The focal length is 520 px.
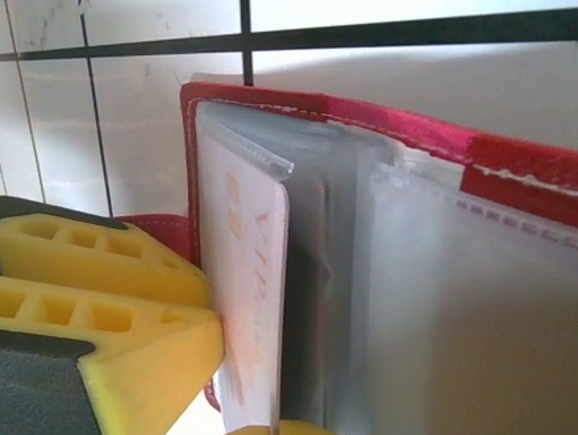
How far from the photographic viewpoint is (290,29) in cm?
11.0

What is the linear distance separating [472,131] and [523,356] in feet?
0.112

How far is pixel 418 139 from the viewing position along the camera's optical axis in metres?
0.088

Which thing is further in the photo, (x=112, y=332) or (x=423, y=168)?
(x=112, y=332)

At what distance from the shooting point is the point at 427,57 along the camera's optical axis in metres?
0.088

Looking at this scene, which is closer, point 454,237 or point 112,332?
point 454,237

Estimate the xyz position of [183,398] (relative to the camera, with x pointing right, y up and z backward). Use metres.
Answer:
(-0.026, -0.044, -0.123)

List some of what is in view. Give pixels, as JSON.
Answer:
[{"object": "red cover", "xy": [191, 154]}]

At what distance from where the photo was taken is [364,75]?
0.098 metres

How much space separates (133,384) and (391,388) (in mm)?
54

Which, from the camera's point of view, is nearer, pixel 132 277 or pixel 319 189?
pixel 319 189

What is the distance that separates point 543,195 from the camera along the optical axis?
7.1cm

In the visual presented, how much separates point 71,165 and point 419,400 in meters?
0.201

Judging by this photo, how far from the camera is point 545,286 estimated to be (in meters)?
0.071

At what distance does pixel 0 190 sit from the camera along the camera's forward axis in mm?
380

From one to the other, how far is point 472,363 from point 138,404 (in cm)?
7.1

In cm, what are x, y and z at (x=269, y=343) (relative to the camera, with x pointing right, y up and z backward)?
(-0.4, -2.4, -9.7)

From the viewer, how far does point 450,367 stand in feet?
0.276
